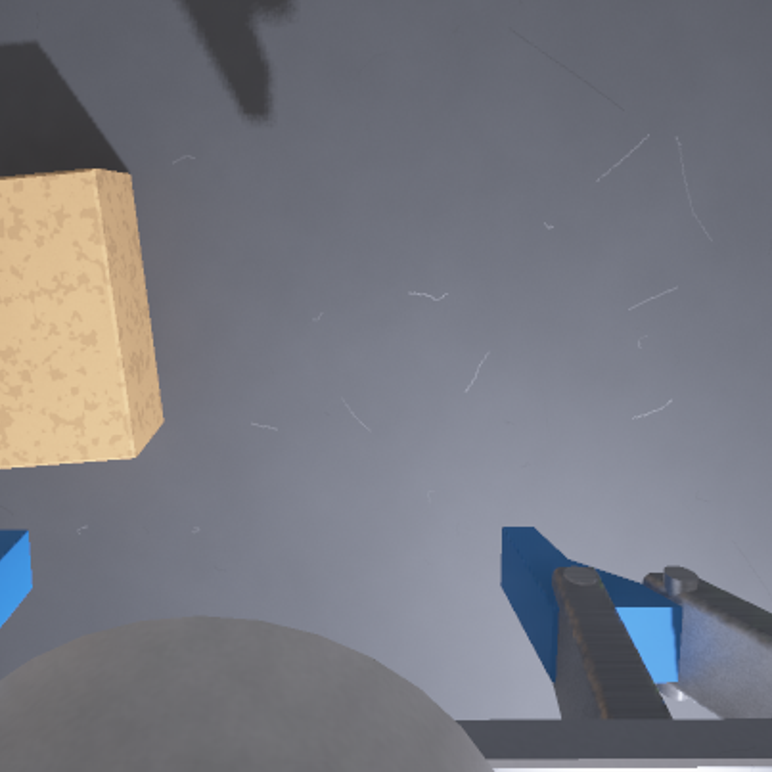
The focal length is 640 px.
Left or right of the gripper: the box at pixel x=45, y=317? Answer: left
Is the gap between the fingertips and pixel x=652, y=569 smaller than 100 mm? Answer: no
What's the image-vertical offset of the box from the gripper's line in the wrist camera, in millimeters? No need to be exact. Positive means down. Answer: -39
How much should the claw move across and up or down to aim at pixel x=257, y=58, in millimeters? No need to be exact. Use signs: + is left and down. Answer: (7, -109)
